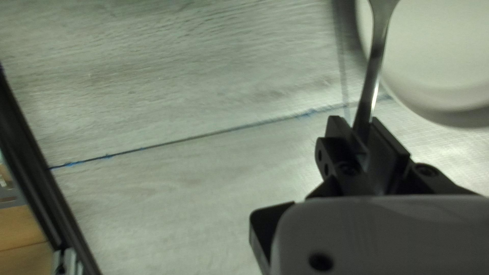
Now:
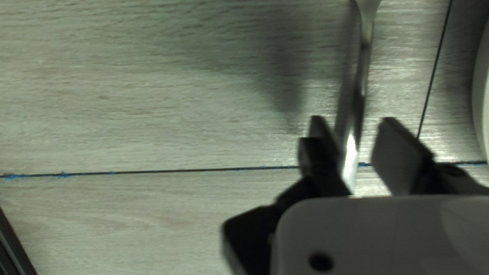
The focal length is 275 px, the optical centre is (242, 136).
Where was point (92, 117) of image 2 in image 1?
[125, 107]
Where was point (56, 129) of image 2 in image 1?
[101, 121]
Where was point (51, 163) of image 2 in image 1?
[98, 148]
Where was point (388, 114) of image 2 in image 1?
[318, 71]
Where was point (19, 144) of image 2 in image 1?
[76, 137]
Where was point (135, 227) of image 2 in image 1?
[163, 191]
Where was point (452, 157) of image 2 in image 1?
hidden
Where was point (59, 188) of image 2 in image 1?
[105, 168]
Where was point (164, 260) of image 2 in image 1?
[187, 217]
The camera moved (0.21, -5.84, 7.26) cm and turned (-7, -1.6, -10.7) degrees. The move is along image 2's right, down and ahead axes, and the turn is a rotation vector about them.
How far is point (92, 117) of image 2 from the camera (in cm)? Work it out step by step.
Same point in image 1: (125, 107)
Lens distortion: small
Corrected for the turn = (125, 107) rotated by (7, 1.6, 10.7) degrees = (142, 52)
Parallax in y = 52 - 117 = -65 px
Pixels from centre = 52 - 136 = -84 px
Depth = (focal length * move down - pixels from centre * move ahead) / parallax = (275 * (-5.84) - (-84) * 7.26) / (-65) = (-1606 - (-609.84)) / (-65) = -996.16 / (-65) = 15.3 cm
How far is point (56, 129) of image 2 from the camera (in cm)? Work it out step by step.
Same point in image 1: (101, 121)
Lens distortion: small
Corrected for the turn = (101, 121) rotated by (7, 1.6, 10.7) degrees = (116, 62)
Parallax in y = 62 - 129 = -67 px
Pixels from centre = 62 - 136 = -74 px
Depth = (focal length * move down - pixels from centre * move ahead) / parallax = (275 * (-5.84) - (-74) * 7.26) / (-67) = (-1606 - (-537.24)) / (-67) = -1068.76 / (-67) = 16.0 cm
